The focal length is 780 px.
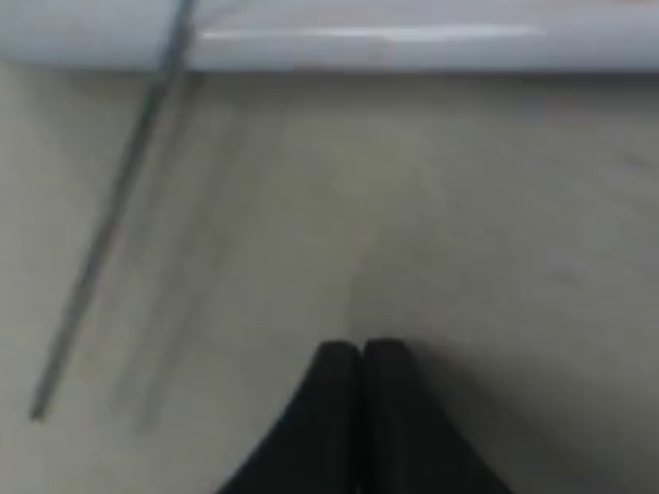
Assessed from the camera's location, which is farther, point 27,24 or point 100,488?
point 100,488

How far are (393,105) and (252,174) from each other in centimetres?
3.2

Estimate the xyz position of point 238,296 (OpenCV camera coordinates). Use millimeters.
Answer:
(-17, 9, 147)

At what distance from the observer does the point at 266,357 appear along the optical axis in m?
0.15

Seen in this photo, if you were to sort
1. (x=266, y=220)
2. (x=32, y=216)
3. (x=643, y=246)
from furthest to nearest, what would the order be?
(x=32, y=216) → (x=266, y=220) → (x=643, y=246)

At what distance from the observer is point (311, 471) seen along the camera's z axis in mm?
82

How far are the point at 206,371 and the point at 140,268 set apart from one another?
25mm

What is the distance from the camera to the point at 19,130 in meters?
0.17

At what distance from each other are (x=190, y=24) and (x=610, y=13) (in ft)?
0.23

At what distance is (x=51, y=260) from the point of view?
17.7 cm

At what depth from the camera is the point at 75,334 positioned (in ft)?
0.58

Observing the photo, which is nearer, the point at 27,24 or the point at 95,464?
the point at 27,24

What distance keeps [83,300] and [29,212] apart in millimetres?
24

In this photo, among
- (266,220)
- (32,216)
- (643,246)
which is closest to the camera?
(643,246)

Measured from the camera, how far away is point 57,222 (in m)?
0.17

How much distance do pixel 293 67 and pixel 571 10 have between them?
0.139 feet

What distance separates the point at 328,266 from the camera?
133mm

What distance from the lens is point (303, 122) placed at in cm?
13.0

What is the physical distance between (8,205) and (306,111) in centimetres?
8.8

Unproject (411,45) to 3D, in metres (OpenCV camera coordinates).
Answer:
(0.011, -0.028, 0.106)

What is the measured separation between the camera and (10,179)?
180mm

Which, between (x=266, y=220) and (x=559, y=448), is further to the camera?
(x=266, y=220)

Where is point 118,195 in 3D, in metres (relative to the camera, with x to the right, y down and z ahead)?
(-0.043, -0.011, 0.160)
